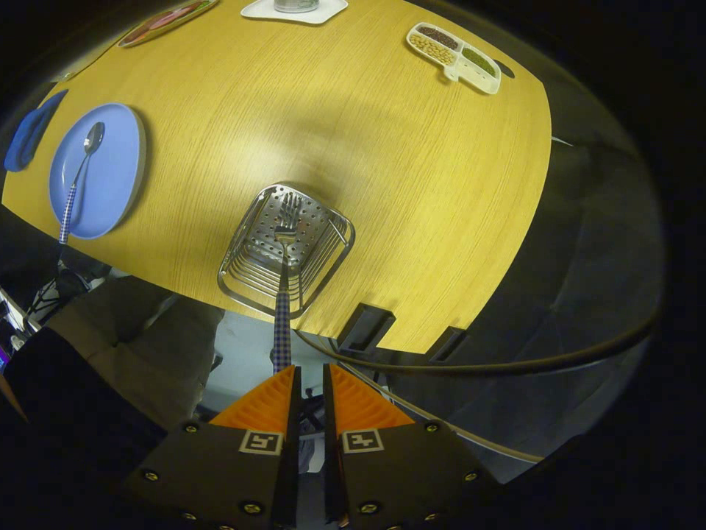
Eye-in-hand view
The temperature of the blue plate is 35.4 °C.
How far back from the lens is the fork at (284, 240) (centimeters)? Answer: 24.8
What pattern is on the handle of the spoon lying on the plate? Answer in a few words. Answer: A checkered pattern
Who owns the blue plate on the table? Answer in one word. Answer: Unknown
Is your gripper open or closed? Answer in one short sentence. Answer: My gripper looks nearly closed, with a narrow gap between its fingers.
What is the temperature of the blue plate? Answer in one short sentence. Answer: The blue plate is at 35.4 °C.
